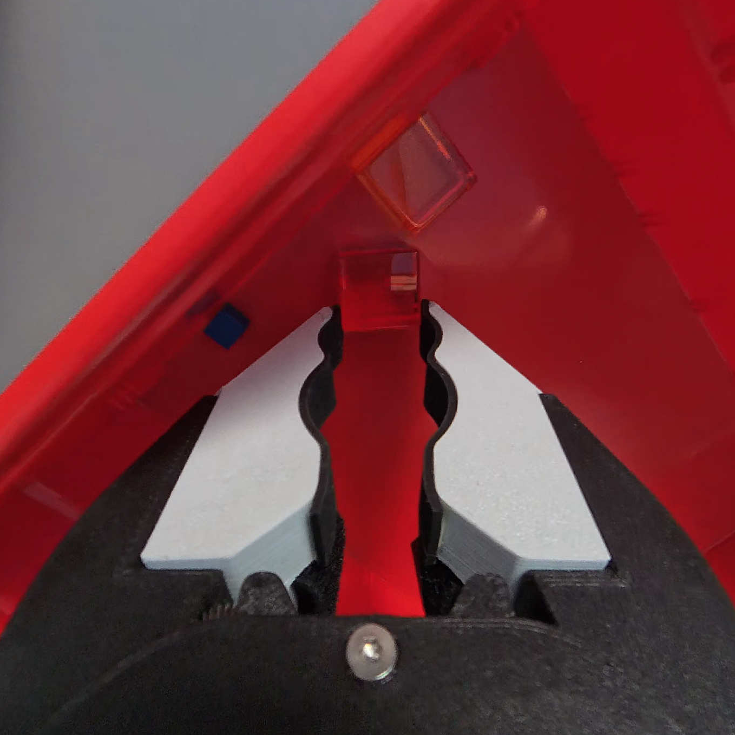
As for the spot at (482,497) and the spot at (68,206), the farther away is the spot at (68,206).
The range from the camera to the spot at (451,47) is 7 cm.
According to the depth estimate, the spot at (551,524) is 7 cm from the camera.
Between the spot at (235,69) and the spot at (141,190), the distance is 5 cm.
